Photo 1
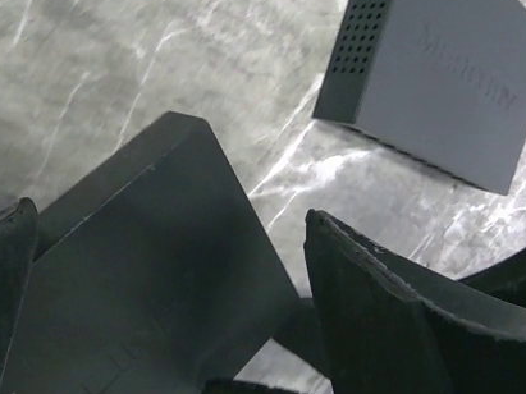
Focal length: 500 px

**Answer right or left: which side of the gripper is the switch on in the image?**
right

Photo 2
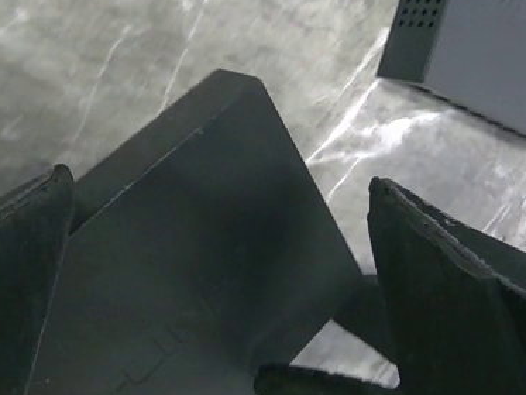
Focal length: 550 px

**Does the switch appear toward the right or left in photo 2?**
right

